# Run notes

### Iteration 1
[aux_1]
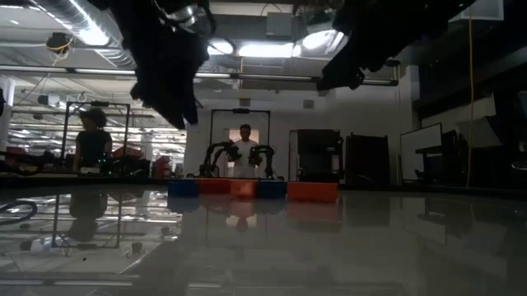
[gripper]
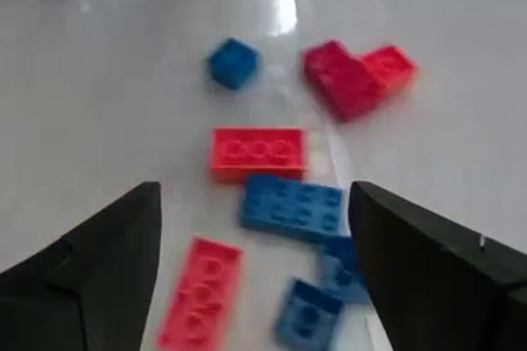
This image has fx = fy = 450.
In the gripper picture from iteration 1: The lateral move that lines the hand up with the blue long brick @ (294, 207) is 1.6 in to the right.

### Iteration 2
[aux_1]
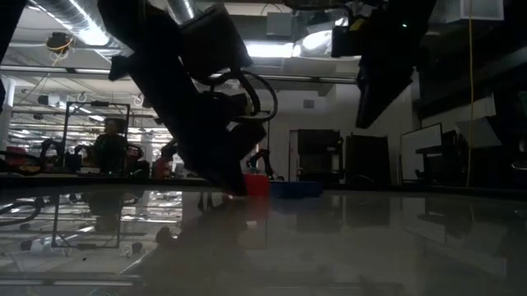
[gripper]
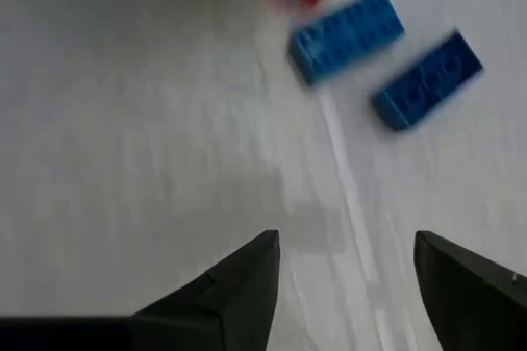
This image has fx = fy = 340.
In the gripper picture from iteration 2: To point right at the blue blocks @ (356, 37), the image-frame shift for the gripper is up.
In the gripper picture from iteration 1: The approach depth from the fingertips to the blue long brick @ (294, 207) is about 5.8 in.
